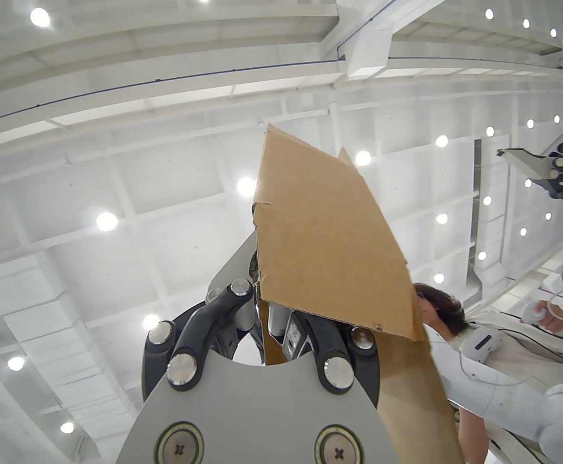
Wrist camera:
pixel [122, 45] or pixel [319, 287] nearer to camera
pixel [319, 287]
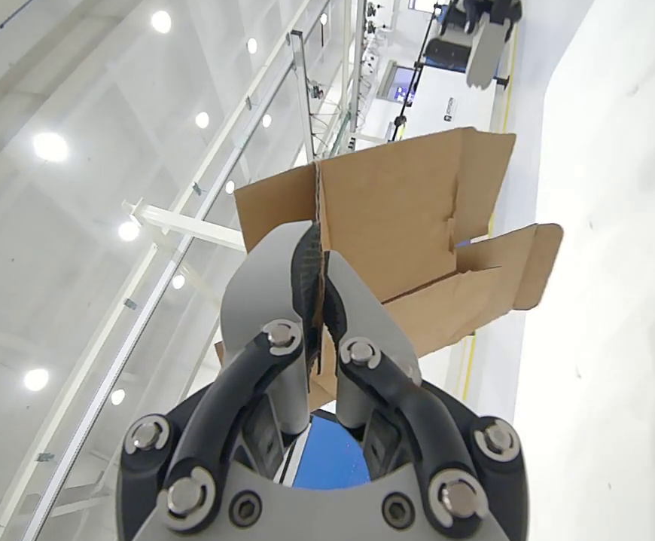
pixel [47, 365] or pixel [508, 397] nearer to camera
pixel [508, 397]
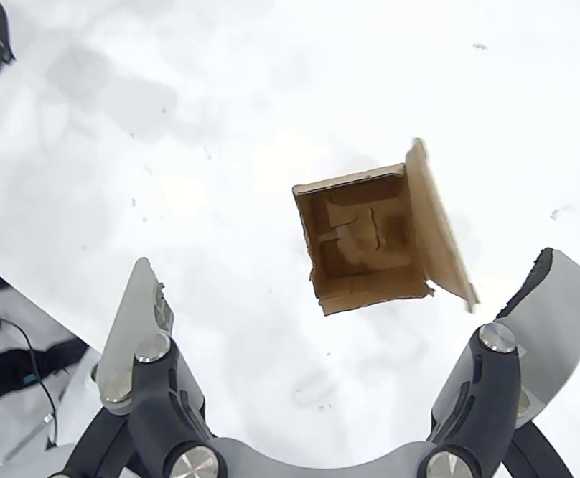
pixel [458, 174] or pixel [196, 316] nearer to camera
pixel [458, 174]
